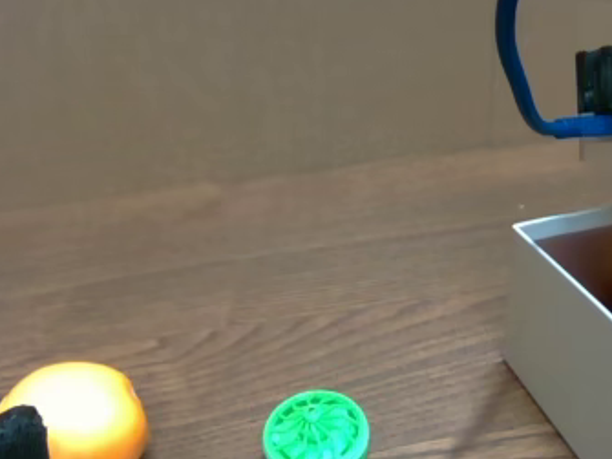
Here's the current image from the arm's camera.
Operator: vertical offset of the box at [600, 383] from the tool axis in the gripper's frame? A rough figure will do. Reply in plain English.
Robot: You'd move 10 cm down.
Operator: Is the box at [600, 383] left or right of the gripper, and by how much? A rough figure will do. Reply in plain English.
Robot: Probably 11 cm to the right.
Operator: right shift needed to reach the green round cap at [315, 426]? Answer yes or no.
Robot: no
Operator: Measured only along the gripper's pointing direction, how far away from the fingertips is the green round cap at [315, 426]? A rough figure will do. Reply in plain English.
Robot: About 14 cm along the axis.
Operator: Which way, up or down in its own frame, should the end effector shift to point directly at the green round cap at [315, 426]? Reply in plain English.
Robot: Move the gripper down.
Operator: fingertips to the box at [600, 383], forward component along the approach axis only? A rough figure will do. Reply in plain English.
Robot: Close to 12 cm.
